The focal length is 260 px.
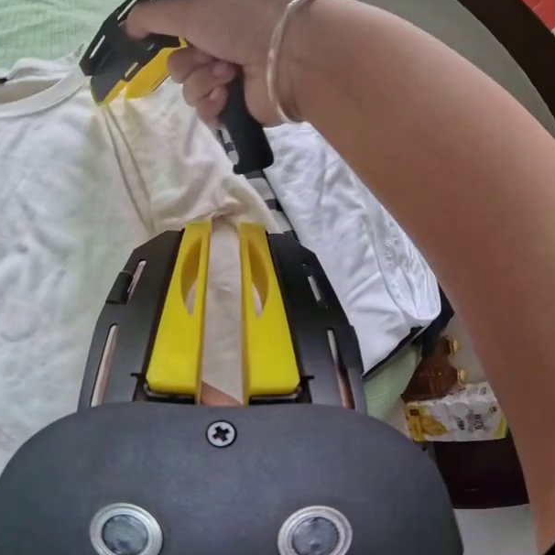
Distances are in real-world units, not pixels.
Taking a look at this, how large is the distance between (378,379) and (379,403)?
0.045 metres

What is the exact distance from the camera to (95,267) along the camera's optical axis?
0.655ft

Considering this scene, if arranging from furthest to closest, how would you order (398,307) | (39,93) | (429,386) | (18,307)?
(429,386), (398,307), (39,93), (18,307)

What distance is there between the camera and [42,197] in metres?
0.171

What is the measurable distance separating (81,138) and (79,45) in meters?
0.235

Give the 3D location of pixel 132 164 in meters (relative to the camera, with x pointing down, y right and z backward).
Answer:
(-0.128, -0.164, -0.243)

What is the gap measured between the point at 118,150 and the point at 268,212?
19.4 cm

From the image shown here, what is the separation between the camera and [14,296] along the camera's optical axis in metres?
0.144

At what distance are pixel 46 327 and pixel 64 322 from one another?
0.018m

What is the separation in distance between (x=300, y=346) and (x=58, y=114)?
35.4 cm

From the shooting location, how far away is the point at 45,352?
0.512 feet

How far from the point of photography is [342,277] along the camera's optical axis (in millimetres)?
333

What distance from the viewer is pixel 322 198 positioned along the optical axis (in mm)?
329

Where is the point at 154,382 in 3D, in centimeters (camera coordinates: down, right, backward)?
(3.0, -3.2, -6.2)

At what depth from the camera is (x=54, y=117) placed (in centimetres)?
18.4

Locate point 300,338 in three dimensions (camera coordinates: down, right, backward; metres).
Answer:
(0.019, 0.008, -0.081)

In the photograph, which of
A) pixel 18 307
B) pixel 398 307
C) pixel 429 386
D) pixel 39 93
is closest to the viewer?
pixel 18 307

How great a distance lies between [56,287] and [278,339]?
21.4 centimetres

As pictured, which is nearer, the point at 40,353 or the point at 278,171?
the point at 40,353

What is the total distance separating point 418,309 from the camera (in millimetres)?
392

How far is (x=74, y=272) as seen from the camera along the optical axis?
0.610 feet

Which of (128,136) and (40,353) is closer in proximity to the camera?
(40,353)

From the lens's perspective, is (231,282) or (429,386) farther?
(429,386)
